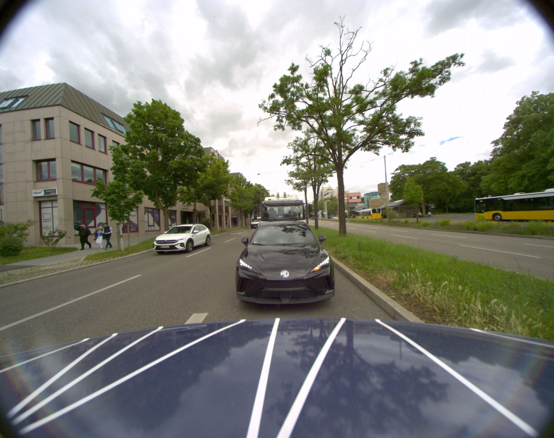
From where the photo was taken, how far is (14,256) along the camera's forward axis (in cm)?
1097

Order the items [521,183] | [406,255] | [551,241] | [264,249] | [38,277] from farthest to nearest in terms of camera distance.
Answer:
[521,183], [551,241], [38,277], [406,255], [264,249]

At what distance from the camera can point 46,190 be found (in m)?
15.7

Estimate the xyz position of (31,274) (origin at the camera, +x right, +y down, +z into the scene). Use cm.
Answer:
(-962, 206, 759)

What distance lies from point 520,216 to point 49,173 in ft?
153

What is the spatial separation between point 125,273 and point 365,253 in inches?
334

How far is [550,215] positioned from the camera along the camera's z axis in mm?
17490

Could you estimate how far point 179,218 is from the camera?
99.6 ft

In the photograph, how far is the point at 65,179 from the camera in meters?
15.5

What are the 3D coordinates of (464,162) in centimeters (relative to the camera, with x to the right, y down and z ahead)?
(5259, -1638, 5484)

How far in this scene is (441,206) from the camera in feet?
211

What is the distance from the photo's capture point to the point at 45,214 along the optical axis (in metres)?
16.0

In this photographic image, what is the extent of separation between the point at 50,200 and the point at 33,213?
1.64 m

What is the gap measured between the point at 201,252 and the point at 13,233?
40.9 feet

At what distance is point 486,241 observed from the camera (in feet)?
36.9

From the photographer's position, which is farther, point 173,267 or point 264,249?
point 173,267

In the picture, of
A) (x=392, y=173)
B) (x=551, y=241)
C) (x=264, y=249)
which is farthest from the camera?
(x=392, y=173)

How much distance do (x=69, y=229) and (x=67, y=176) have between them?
425 centimetres

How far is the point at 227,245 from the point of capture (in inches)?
532

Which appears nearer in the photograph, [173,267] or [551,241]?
[173,267]

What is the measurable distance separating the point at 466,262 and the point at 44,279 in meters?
13.9

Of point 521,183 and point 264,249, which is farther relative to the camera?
point 521,183

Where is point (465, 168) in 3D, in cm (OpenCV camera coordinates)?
(5134, -1435, 5335)
